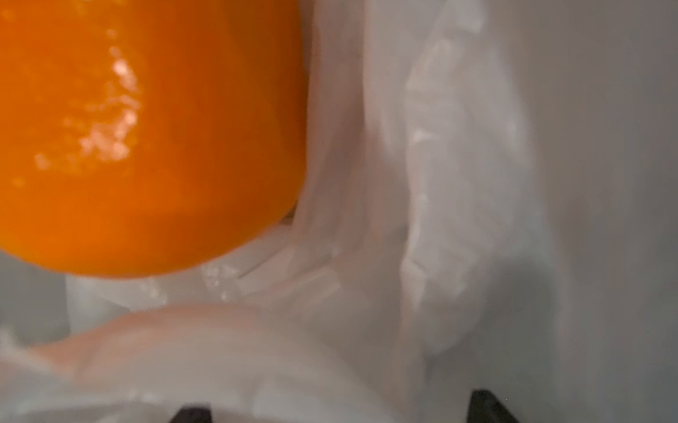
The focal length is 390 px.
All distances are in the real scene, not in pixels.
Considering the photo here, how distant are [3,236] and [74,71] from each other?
31 mm

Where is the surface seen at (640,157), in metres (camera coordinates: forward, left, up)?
(0.104, -0.078, 0.013)

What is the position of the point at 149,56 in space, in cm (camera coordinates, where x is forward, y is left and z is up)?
(5.5, 2.8, 2.1)

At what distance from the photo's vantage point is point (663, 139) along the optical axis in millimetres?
102

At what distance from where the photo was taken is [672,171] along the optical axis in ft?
0.340

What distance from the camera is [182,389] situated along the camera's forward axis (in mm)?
98

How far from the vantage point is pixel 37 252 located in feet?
0.218

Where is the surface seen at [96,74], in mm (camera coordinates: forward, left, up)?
(54, 35, 18)

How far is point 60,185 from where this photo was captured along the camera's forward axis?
59 millimetres

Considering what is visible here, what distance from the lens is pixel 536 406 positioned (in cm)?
11.9

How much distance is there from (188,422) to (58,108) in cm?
6.4

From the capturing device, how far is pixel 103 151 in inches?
2.29

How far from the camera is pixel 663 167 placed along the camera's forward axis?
104 mm

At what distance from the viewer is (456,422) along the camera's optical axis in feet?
0.379
